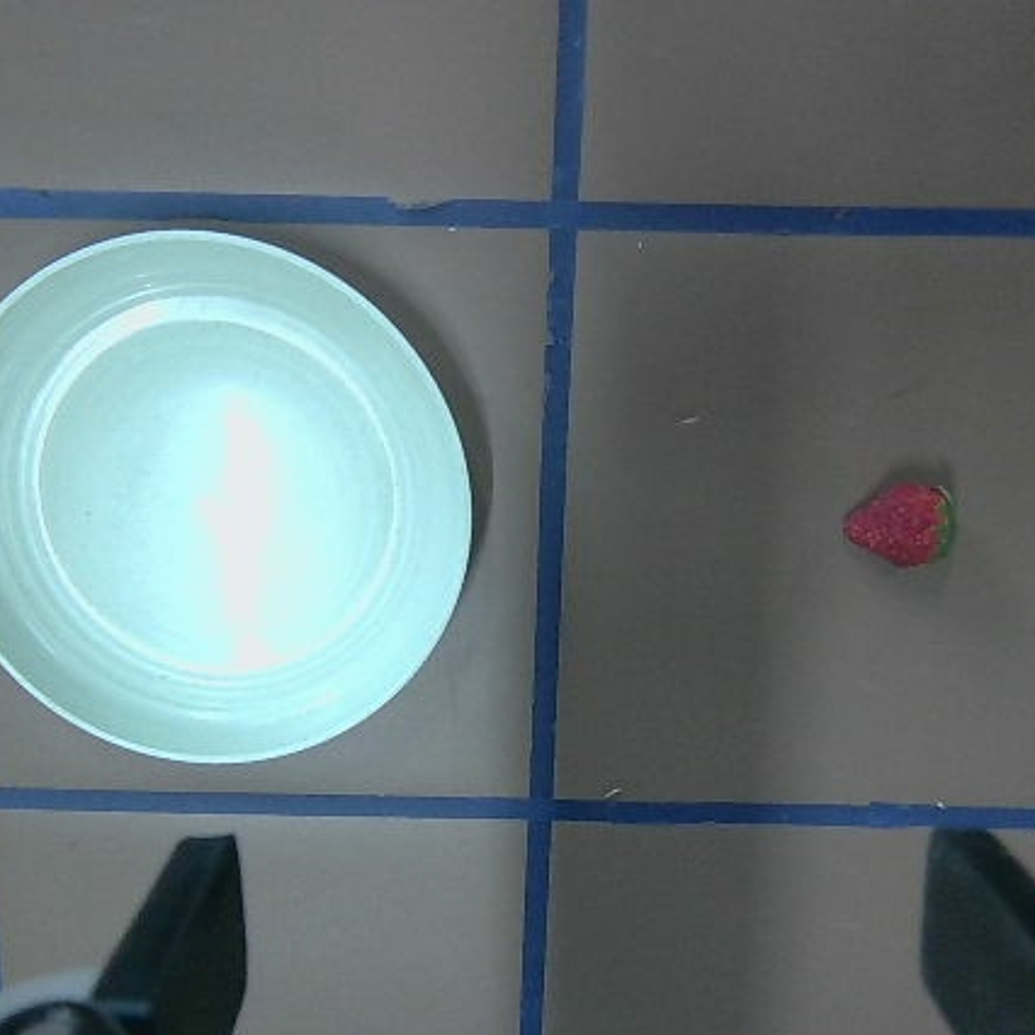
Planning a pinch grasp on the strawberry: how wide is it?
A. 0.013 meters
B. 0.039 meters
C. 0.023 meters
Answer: B
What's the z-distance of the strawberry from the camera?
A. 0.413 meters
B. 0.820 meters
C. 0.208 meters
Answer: A
